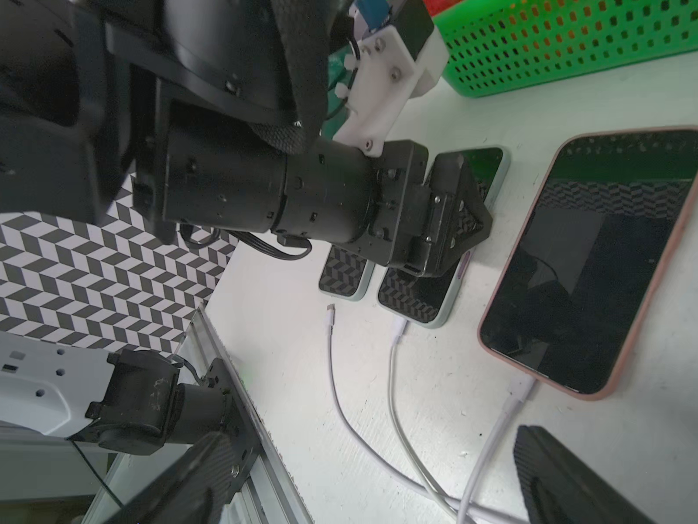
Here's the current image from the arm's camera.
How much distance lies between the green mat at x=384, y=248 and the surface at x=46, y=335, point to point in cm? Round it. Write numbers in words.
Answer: No green mat in this image
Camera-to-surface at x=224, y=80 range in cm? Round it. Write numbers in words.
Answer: Nine centimetres
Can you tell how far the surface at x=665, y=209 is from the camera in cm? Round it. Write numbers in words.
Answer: Sixteen centimetres
